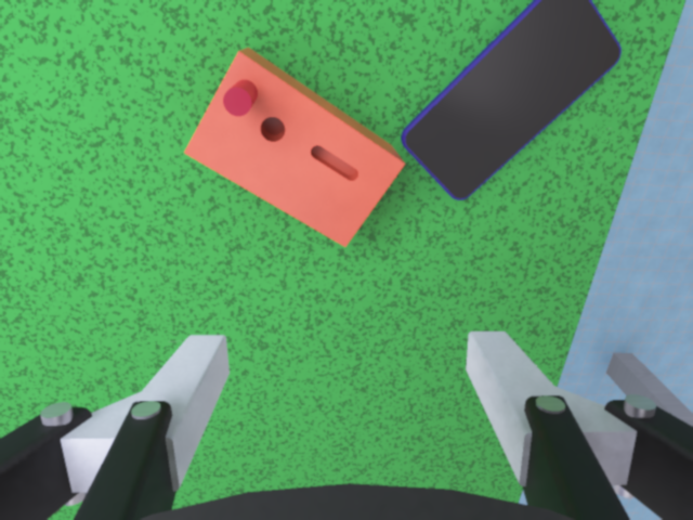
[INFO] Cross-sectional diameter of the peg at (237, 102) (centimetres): 1.4
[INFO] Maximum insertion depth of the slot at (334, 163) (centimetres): 1.3
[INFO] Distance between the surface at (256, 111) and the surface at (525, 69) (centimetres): 18.2
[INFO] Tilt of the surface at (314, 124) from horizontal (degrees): 0
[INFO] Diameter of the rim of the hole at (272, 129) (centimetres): 1.4
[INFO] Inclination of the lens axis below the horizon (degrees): 64
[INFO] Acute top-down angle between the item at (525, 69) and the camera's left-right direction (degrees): 45
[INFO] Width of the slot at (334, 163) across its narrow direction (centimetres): 0.8
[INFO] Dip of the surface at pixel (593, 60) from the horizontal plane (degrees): 0
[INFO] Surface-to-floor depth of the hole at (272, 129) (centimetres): 2.1
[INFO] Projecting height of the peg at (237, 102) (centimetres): 3.8
